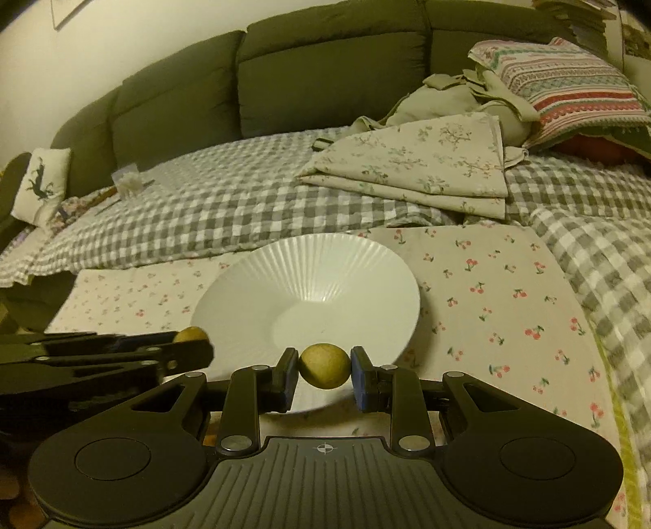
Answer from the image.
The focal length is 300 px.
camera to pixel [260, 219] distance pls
41.6 centimeters.
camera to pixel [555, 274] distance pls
23.8 centimeters.
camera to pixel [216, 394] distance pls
8.4 centimeters.
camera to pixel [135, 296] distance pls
40.4 centimeters.
